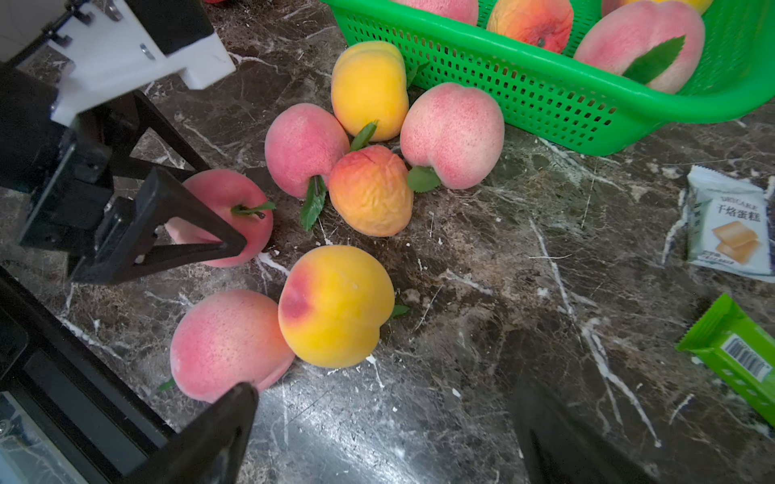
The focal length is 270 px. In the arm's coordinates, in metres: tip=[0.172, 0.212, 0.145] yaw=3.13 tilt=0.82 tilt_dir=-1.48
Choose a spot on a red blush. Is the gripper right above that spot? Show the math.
Red blush: pixel (297, 303)
Where the gripper would land: (406, 366)
Gap right in the image ≈ -0.065 m
Gap up in the image ≈ 0.038 m
Image right, in the arm's axes = (cos(yaw), sin(yaw)) = (cos(3.13), sin(3.13)) = (-1.000, 0.012)
Image up, in the arm's axes = (-sin(yaw), cos(yaw)) = (-0.012, -1.000)
Move = gap right * image right + gap up * image up = -0.065 * (-1.000, 0.012) + 0.038 * (-0.012, -1.000) = (0.065, -0.039) m
New position = tip + move = (0.172, 0.212) + (0.065, -0.039) = (0.237, 0.173) m
Distance to move = sqrt(0.065^2 + (-0.039)^2) = 0.076 m
Lined up (within 0.02 m)? 0.076 >= 0.02, so no
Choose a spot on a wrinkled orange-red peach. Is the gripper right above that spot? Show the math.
Wrinkled orange-red peach: pixel (371, 190)
Where the gripper would land: (406, 366)
Gap right in the image ≈ -0.020 m
Gap up in the image ≈ 0.117 m
Image right, in the arm's axes = (cos(yaw), sin(yaw)) = (cos(3.13), sin(3.13)) = (-1.000, 0.012)
Image up, in the arm's axes = (-sin(yaw), cos(yaw)) = (-0.012, -1.000)
Move = gap right * image right + gap up * image up = -0.020 * (-1.000, 0.012) + 0.117 * (-0.012, -1.000) = (0.019, -0.117) m
New position = tip + move = (0.172, 0.212) + (0.019, -0.117) = (0.191, 0.095) m
Distance to move = sqrt(0.019^2 + (-0.117)^2) = 0.119 m
Lined up (within 0.02 m)? 0.119 >= 0.02, so no
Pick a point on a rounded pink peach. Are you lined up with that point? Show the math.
Rounded pink peach: pixel (229, 345)
Where the gripper would land: (406, 366)
Gap right in the image ≈ -0.110 m
Gap up in the image ≈ 0.015 m
Image right, in the arm's axes = (cos(yaw), sin(yaw)) = (cos(3.13), sin(3.13)) = (-1.000, 0.012)
Image up, in the arm's axes = (-sin(yaw), cos(yaw)) = (-0.012, -1.000)
Move = gap right * image right + gap up * image up = -0.110 * (-1.000, 0.012) + 0.015 * (-0.012, -1.000) = (0.110, -0.016) m
New position = tip + move = (0.172, 0.212) + (0.110, -0.016) = (0.282, 0.196) m
Distance to move = sqrt(0.110^2 + (-0.016)^2) = 0.111 m
Lined up (within 0.02 m)? 0.111 >= 0.02, so no
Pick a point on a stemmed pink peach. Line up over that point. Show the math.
Stemmed pink peach: pixel (235, 189)
Where the gripper would land: (406, 366)
Gap right in the image ≈ -0.130 m
Gap up in the image ≈ 0.123 m
Image right, in the arm's axes = (cos(yaw), sin(yaw)) = (cos(3.13), sin(3.13)) = (-1.000, 0.012)
Image up, in the arm's axes = (-sin(yaw), cos(yaw)) = (-0.012, -1.000)
Move = gap right * image right + gap up * image up = -0.130 * (-1.000, 0.012) + 0.123 * (-0.012, -1.000) = (0.129, -0.125) m
New position = tip + move = (0.172, 0.212) + (0.129, -0.125) = (0.301, 0.087) m
Distance to move = sqrt(0.129^2 + (-0.125)^2) = 0.180 m
Lined up to begin with (within 0.02 m)? 0.180 >= 0.02, so no
